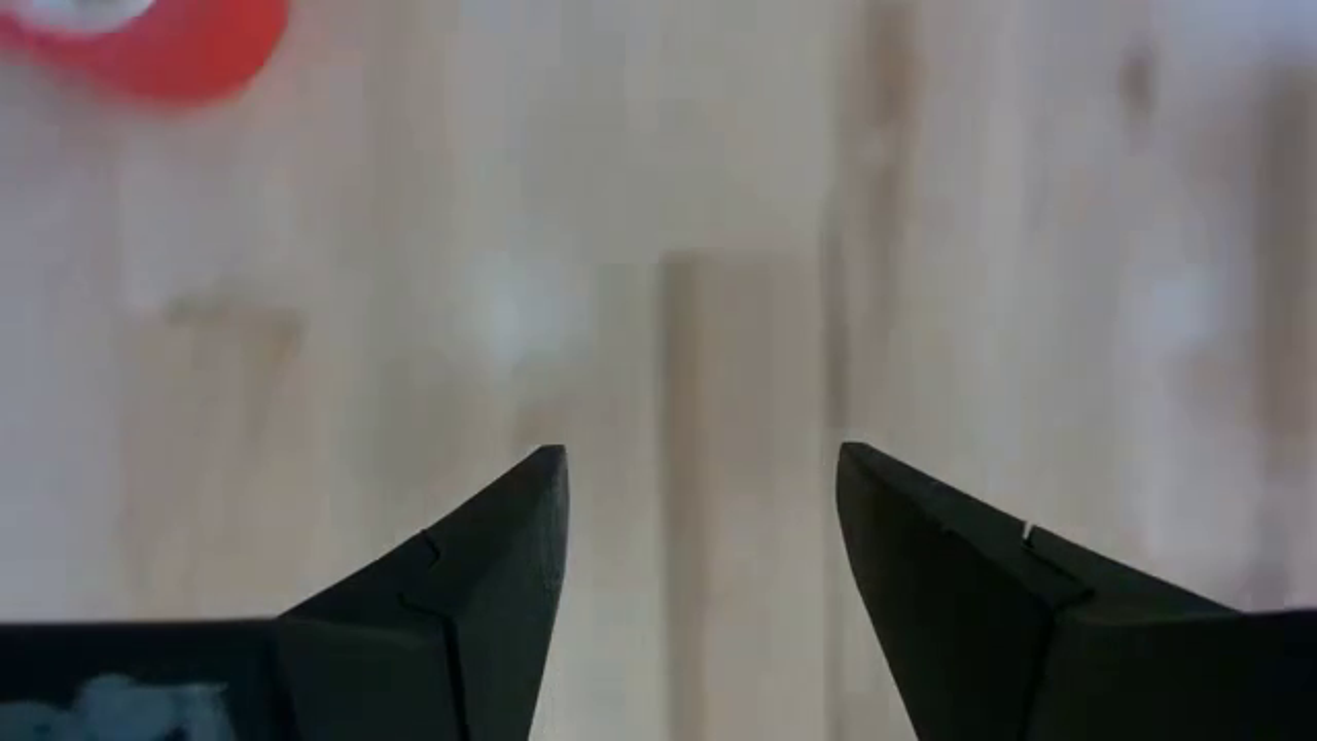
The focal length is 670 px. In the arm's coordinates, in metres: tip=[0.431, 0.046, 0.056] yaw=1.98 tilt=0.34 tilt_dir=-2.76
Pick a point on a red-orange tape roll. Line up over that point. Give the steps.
Red-orange tape roll: at (157, 38)
Going straight down, the gripper lands at: (695, 437)
Error right in the picture ≈ -0.114 m
Error up in the picture ≈ 0.086 m
Picture right, in the arm's axes = (cos(yaw), sin(yaw)) = (cos(1.98), sin(1.98)) = (-0.398, 0.917)
Picture up, in the arm's axes = (-sin(yaw), cos(yaw)) = (-0.917, -0.398)
Move = error right * picture right + error up * picture up = -0.114 * (-0.398, 0.917) + 0.086 * (-0.917, -0.398) = (-0.033, -0.139) m
Target = tip + move = (0.431, 0.046) + (-0.033, -0.139) = (0.398, -0.093) m
Length of the move = sqrt((-0.033)^2 + (-0.139)^2) = 0.143 m
Lined up before moving (within 0.02 m)? 0.143 >= 0.02, so no
